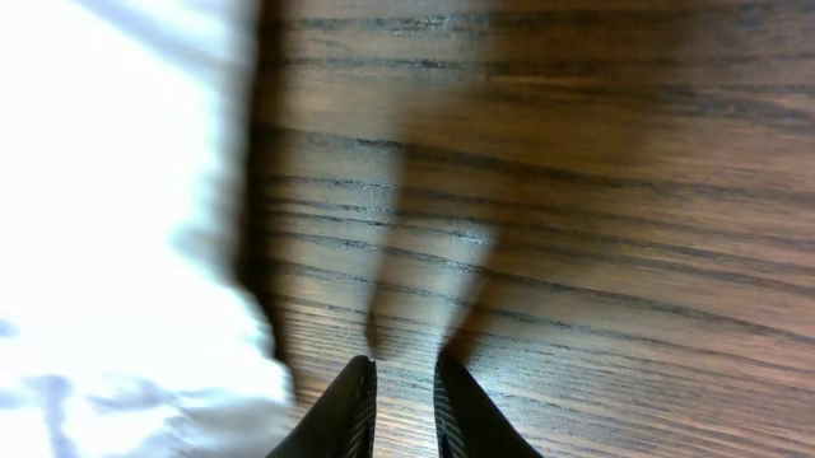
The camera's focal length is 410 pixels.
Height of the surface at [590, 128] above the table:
0.0 cm
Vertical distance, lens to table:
5.7 cm
